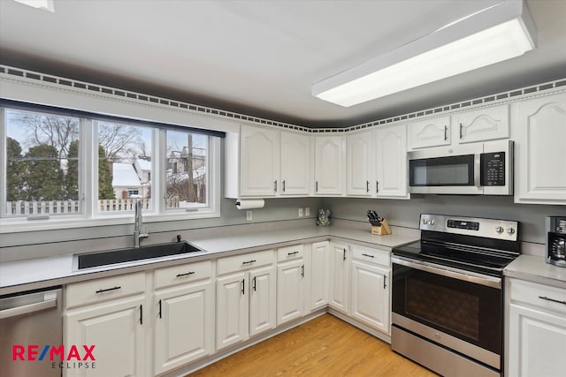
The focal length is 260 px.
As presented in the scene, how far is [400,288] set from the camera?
2262 mm

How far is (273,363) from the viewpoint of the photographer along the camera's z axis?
2.16 meters

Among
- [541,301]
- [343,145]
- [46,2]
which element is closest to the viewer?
[46,2]

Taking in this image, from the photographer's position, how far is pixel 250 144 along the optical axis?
268cm

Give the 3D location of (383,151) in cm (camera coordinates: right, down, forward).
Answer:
(104, -38, 274)

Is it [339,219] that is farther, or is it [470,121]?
[339,219]

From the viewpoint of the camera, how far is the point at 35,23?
135cm

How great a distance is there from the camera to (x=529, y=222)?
2.10 meters

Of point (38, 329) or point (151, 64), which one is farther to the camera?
point (151, 64)

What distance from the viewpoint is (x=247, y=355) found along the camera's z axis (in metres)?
2.26

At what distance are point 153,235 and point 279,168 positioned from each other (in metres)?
1.40

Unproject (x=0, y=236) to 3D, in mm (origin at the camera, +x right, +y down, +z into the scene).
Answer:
(-1876, 317, 1758)

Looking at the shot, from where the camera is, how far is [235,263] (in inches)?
86.8

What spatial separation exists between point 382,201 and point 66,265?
115 inches

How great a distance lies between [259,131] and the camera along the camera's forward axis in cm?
275

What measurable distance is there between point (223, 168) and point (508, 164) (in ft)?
8.03

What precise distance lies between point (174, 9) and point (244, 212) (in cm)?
205

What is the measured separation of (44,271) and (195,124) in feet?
4.79

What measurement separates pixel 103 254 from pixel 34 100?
1148 millimetres

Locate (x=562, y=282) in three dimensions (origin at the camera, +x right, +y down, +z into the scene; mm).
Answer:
(1611, 541, 1529)

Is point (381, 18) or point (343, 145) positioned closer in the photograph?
point (381, 18)

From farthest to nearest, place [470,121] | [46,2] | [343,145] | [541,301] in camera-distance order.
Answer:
1. [343,145]
2. [470,121]
3. [541,301]
4. [46,2]

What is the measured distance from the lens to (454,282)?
194cm
